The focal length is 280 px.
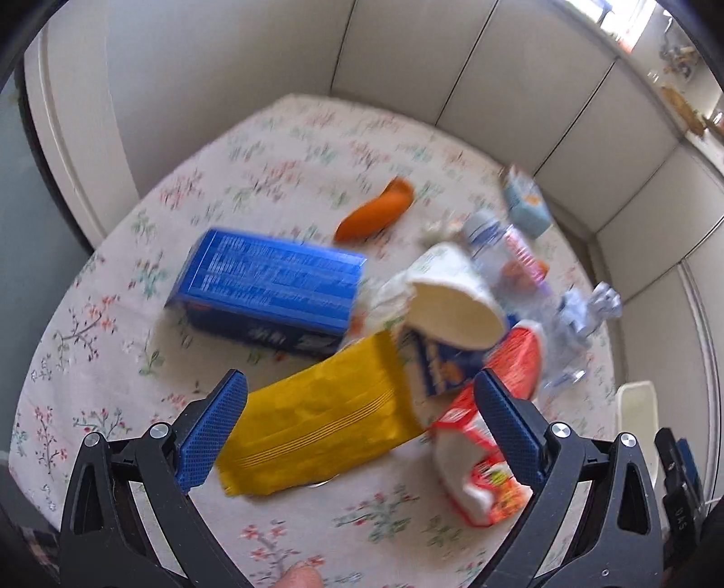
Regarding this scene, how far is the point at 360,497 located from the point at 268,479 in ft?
0.206

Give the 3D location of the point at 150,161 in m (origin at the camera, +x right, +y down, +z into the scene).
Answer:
(-0.326, -0.208, 0.298)

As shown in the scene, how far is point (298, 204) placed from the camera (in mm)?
256

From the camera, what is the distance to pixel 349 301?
17.1 centimetres

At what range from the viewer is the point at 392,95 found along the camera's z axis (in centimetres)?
76.5

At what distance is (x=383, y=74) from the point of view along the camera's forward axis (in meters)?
0.706

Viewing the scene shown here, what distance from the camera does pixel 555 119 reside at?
0.597 m

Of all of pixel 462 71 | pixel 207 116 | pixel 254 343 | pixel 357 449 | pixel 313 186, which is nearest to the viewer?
pixel 357 449

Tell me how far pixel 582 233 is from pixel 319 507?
123.1 centimetres

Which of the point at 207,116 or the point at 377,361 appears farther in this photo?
the point at 207,116

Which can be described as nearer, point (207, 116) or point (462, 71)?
point (207, 116)

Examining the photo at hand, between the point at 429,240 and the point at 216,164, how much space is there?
0.257 metres

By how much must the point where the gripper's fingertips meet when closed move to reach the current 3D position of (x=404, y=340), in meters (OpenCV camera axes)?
(0.033, 0.000, 0.081)

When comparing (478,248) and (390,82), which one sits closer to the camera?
(478,248)

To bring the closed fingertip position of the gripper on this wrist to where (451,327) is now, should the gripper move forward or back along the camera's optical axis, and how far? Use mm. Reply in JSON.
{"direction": "forward", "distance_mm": 49}

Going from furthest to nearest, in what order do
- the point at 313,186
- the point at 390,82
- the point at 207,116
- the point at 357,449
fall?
the point at 390,82 > the point at 207,116 > the point at 313,186 > the point at 357,449

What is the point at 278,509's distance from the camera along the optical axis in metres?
0.135

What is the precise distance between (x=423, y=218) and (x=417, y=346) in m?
0.139

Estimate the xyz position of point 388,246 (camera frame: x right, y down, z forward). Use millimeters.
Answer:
(24, -46, 254)

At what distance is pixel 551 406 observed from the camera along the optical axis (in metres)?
0.205

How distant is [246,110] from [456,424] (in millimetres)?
643

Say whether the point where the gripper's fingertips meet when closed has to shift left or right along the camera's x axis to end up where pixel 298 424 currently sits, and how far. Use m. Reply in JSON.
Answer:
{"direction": "left", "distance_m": 0.035}

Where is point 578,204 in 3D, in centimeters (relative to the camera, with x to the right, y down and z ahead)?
(84.2, -35.7, 80.1)

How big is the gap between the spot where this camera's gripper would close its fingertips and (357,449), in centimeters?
6.0

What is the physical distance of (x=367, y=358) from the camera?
6.12 inches

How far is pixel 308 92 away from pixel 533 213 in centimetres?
72.7

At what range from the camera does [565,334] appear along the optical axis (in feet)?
0.758
